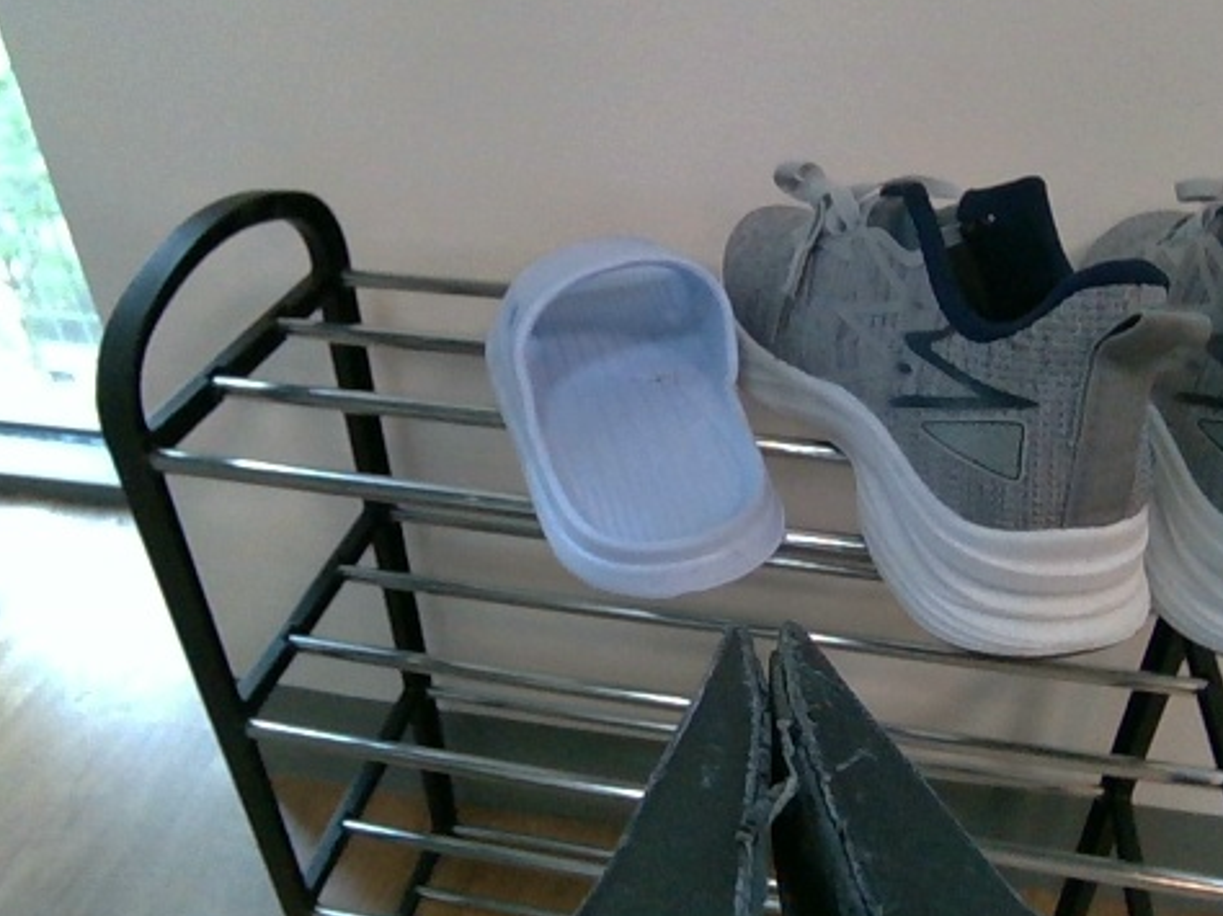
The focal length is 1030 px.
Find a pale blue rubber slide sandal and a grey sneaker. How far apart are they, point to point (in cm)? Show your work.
Pale blue rubber slide sandal: pixel (610, 341), depth ≈ 47.4 cm
Grey sneaker: pixel (976, 372), depth ≈ 30.3 cm
Offset across the image ≈ 12.2 cm
Depth offset = 47.4 − 30.3 = 17.1 cm
Distance = √(offset across the image² + depth offset²) = √(12.2² + 17.1²) = 21.0 cm
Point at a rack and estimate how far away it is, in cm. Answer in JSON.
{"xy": [375, 568], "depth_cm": 63.6}
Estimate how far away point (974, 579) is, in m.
0.316
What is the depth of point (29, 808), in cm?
96.3
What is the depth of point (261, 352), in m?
0.515
